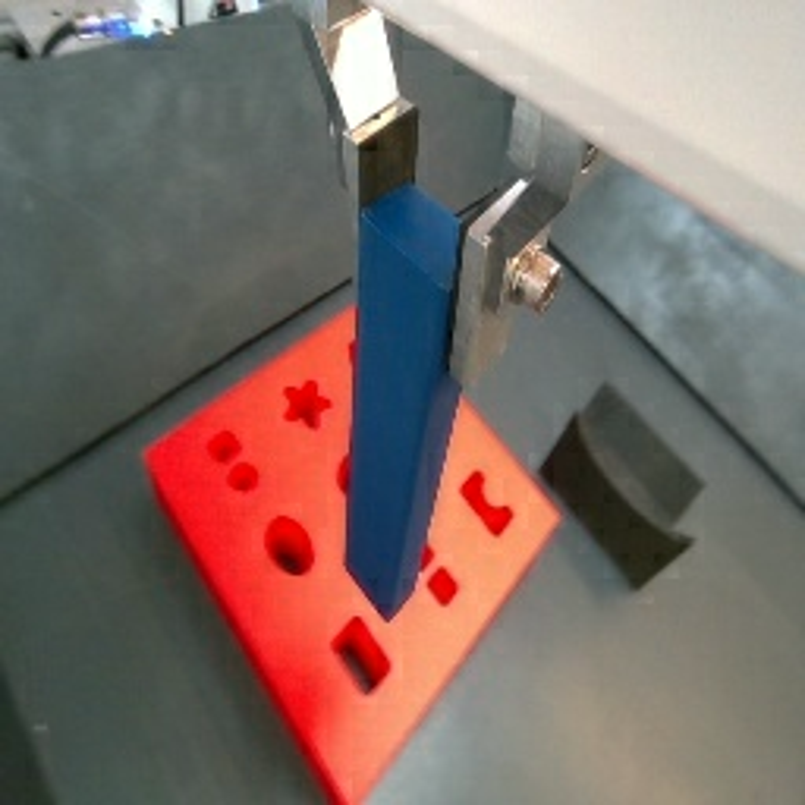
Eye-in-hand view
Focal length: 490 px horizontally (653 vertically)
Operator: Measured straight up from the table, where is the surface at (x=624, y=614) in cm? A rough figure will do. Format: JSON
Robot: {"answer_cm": 0}
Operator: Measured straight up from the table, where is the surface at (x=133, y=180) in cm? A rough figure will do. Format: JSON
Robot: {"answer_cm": 11}
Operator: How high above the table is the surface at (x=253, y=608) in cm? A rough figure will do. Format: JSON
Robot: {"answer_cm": 5}
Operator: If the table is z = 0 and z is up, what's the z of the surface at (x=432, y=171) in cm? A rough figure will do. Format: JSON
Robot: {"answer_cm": 5}
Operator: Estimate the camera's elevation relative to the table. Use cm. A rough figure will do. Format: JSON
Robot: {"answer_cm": 38}
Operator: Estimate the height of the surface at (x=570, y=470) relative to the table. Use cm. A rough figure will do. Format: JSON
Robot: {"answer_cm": 3}
